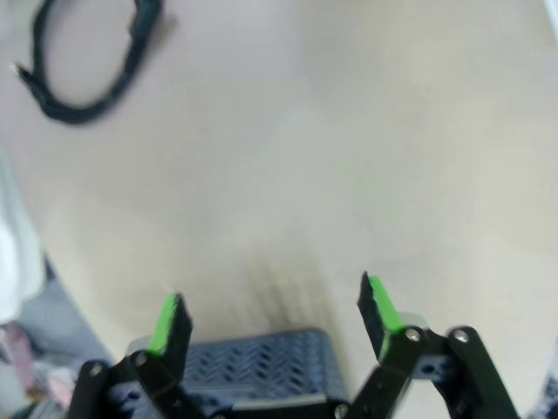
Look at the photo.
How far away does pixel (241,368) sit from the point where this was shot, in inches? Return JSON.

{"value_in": 10.6}

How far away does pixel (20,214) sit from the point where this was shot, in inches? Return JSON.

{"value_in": 11.4}

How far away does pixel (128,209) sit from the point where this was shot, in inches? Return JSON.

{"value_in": 10.9}

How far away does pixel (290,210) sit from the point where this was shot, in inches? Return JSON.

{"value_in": 10.2}

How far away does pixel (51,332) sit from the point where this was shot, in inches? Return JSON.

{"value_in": 68.2}

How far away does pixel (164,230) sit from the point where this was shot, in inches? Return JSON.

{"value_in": 11.0}

